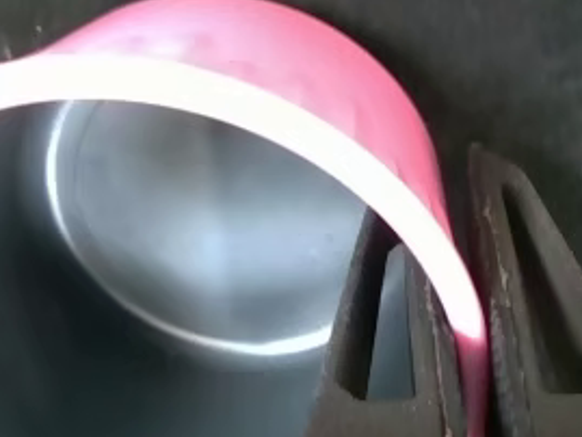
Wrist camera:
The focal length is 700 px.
[request] What depth would a depth sensor at the camera report for the spot at x=548, y=358? Roughly is fine.
[reply] 70 mm
[request] distance camera the spot at x=135, y=159
Roughly is fine.
[reply] 112 mm
[request] Where along the depth axis is the spot at x=308, y=31, counting from the camera? Roughly is fine.
[reply] 90 mm
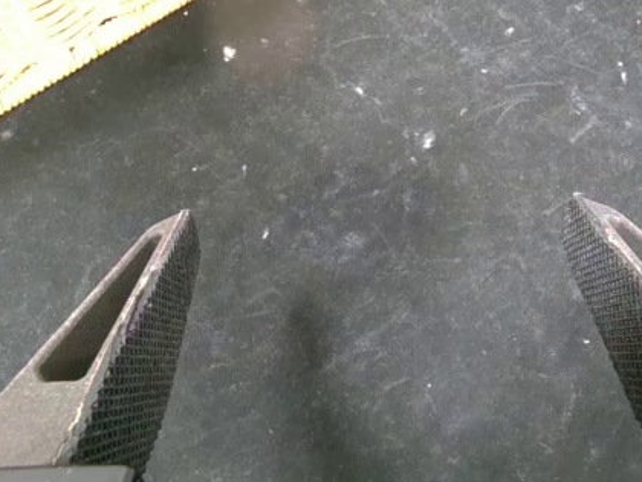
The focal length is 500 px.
[request] What depth would a depth sensor at the camera report for the spot at x=408, y=450? Roughly is fine.
[reply] 176 mm
[request] distance camera the spot at x=367, y=453
Roughly is fine.
[reply] 175 mm
[request] Where along the depth axis is the spot at x=71, y=37, counting from the camera? Roughly is fine.
[reply] 186 mm
